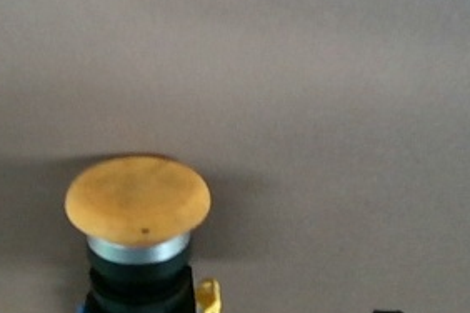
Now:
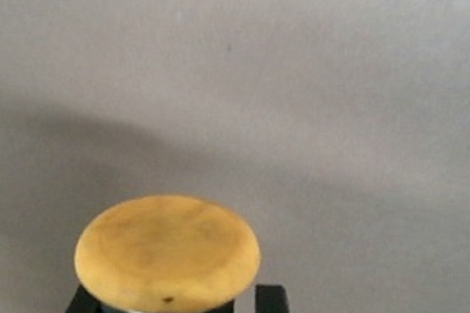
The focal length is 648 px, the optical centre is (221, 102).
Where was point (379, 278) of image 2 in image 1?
[371, 188]
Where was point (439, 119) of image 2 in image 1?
out of view
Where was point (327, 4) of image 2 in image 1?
out of view
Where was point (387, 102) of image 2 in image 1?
out of view
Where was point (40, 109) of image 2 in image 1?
out of view
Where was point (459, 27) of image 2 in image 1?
out of view
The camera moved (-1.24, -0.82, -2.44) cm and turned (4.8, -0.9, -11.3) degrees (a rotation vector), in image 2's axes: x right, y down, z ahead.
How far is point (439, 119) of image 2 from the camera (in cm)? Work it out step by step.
Match in image 1: out of view, so can't triangulate
Depth ≈ 20.8 cm
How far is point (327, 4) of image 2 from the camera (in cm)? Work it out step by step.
Match in image 1: out of view, so can't triangulate
Depth ≈ 19.7 cm
